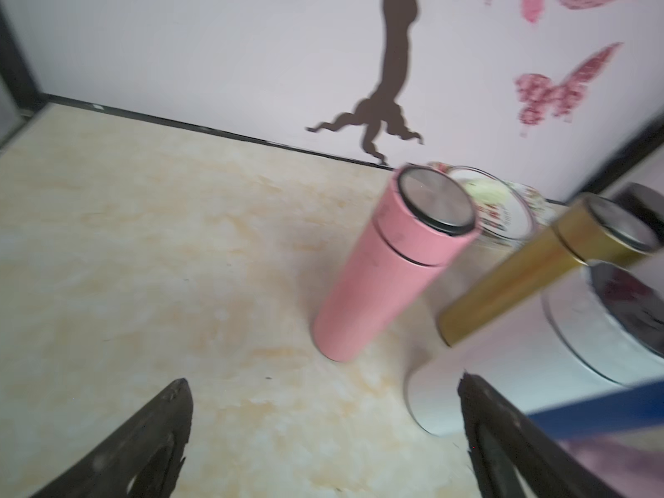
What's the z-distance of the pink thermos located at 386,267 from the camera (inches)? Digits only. 8
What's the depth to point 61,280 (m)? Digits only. 0.28
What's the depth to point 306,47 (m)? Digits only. 0.44
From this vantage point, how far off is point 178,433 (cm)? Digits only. 8
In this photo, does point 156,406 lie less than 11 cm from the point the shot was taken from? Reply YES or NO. YES
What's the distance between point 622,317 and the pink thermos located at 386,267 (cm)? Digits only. 13
